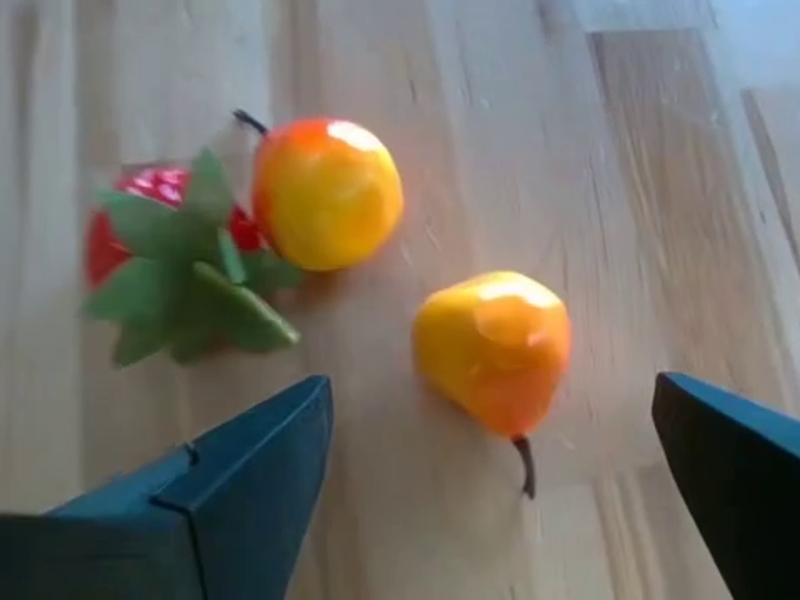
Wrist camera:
narrower than 4 cm, the round orange-yellow fruit @ <325, 190>?

yes

Report the depth value at the strawberry @ <159, 259>.

The depth is 9.7 cm.

Estimate the distance from the camera to the round orange-yellow fruit @ <325, 190>.

Somewhere near 10.4 cm.

how far apart the orange pear-shaped fruit @ <490, 349> and the round orange-yellow fruit @ <325, 190>

That's roughly 4.4 cm.

